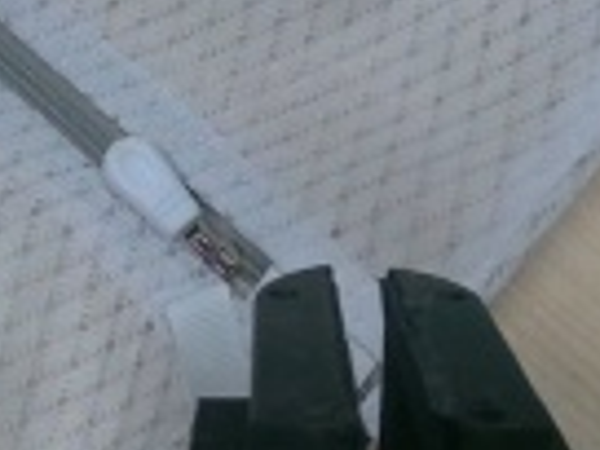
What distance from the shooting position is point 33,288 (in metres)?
0.17

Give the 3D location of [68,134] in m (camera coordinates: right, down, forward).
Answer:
(-0.042, -0.016, 0.176)

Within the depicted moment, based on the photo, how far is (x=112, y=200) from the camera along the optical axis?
0.563 ft

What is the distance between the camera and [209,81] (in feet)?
0.59

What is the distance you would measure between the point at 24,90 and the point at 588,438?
0.390 feet

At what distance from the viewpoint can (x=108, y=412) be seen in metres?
0.16

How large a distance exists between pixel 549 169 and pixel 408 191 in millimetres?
25

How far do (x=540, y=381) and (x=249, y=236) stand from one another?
2.24 inches

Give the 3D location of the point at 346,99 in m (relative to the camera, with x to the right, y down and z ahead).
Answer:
(0.008, -0.023, 0.178)

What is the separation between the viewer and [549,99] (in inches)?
6.79

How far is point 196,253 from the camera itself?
0.553 ft

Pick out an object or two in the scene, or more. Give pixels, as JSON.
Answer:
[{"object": "white woven-mesh cloth bag", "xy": [6, 94]}]

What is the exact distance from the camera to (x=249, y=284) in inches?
6.59

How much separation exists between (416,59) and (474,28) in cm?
1.2

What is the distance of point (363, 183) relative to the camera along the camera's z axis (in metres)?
0.17
